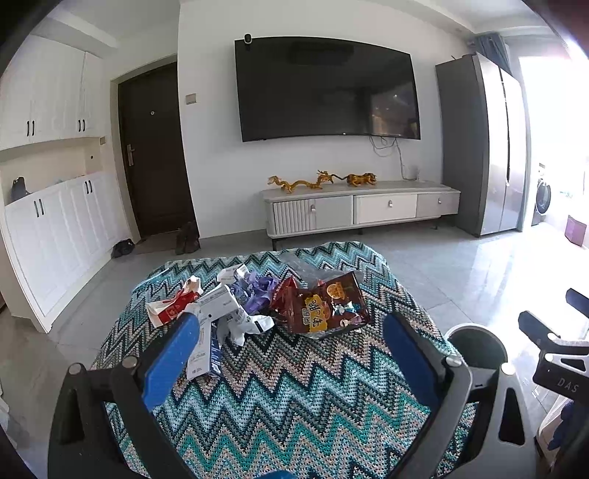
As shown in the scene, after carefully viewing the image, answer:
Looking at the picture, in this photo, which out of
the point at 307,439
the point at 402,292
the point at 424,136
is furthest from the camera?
the point at 424,136

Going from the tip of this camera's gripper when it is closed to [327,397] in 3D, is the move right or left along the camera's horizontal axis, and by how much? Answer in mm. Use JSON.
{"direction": "right", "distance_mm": 45}

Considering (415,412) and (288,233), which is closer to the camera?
(415,412)

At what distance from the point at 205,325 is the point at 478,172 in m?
2.21

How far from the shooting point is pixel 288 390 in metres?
0.25

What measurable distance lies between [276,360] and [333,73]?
1.91 metres

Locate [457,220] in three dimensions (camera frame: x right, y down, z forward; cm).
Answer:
(163.9, -27.1, 178.0)

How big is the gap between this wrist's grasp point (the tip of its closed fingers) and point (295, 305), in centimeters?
22.1

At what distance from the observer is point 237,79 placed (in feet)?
4.24

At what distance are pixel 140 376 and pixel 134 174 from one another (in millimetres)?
2795

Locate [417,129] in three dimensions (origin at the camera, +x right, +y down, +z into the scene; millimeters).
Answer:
(1153, -1081, 1621)

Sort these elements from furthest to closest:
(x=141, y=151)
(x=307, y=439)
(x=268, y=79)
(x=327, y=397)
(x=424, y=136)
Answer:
(x=141, y=151) → (x=424, y=136) → (x=268, y=79) → (x=327, y=397) → (x=307, y=439)

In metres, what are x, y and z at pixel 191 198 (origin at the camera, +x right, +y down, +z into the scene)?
(-0.838, -0.418, 1.730)

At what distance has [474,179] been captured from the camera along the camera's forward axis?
1461 mm

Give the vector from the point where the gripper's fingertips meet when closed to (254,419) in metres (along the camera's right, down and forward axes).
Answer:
(-0.044, 0.167, 0.077)

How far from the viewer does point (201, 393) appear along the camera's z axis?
0.784 ft

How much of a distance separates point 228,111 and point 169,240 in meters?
1.43

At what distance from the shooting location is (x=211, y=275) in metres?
0.51

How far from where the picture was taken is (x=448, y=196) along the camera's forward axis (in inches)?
65.66

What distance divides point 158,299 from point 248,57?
5.686ft

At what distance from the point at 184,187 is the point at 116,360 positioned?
2.26 m

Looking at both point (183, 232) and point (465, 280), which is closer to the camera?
point (465, 280)

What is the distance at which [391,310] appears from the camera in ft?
1.17

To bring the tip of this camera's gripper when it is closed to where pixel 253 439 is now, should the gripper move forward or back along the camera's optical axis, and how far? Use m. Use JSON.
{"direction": "forward", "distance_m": 0.053}

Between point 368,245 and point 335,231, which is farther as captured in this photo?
point 335,231

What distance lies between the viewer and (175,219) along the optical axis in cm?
231.6

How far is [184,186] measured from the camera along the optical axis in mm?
2177
